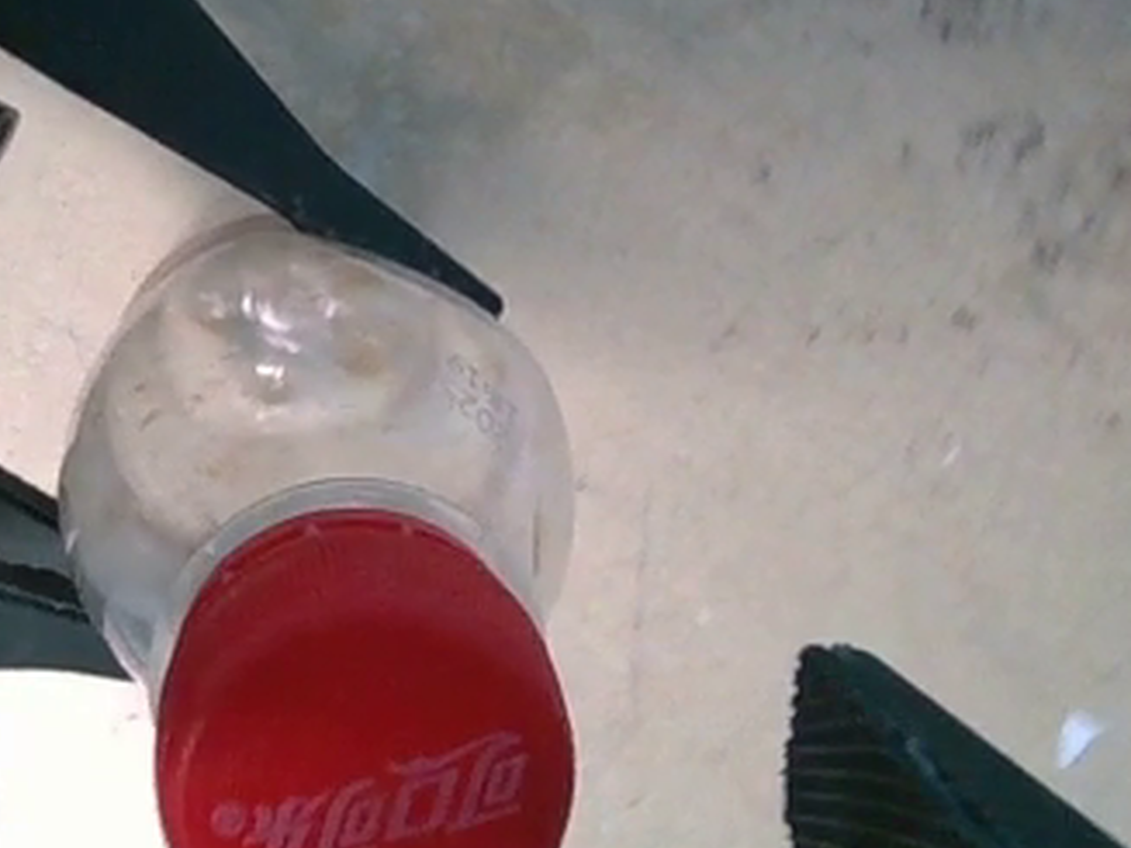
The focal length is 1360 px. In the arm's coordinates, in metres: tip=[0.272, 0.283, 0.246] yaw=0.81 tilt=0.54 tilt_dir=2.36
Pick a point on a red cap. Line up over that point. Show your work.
Red cap: pixel (361, 711)
Where the gripper would land: (388, 724)
Error right in the picture ≈ -0.001 m
Error up in the picture ≈ 0.001 m
Picture right, in the arm's axes = (cos(yaw), sin(yaw)) = (cos(0.81), sin(0.81)) = (0.689, 0.724)
Picture up, in the arm's axes = (-sin(yaw), cos(yaw)) = (-0.724, 0.689)
Move = error right × picture right + error up × picture up = -0.001 × (0.689, 0.724) + 0.001 × (-0.724, 0.689) = (-0.001, 0.000) m
Goal = tip + move = (0.272, 0.283) + (-0.001, 0.000) = (0.271, 0.283) m
Length of the move = √((-0.001)² + 0.000²) = 0.001 m
Lined up to begin with (within 0.02 m)? 0.001 < 0.02, so yes
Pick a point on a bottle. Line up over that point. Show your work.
Bottle: pixel (271, 354)
Where the gripper would land: (388, 724)
Error right in the picture ≈ -0.013 m
Error up in the picture ≈ 0.026 m
Picture right, in the arm's axes = (cos(yaw), sin(yaw)) = (cos(0.81), sin(0.81)) = (0.689, 0.724)
Picture up, in the arm's axes = (-sin(yaw), cos(yaw)) = (-0.724, 0.689)
Move = error right × picture right + error up × picture up = -0.013 × (0.689, 0.724) + 0.026 × (-0.724, 0.689) = (-0.028, 0.009) m
Goal = tip + move = (0.272, 0.283) + (-0.028, 0.009) = (0.244, 0.292) m
Length of the move = √((-0.028)² + 0.009²) = 0.029 m
Lined up to begin with (within 0.02 m)? 0.029 ≥ 0.02, so no
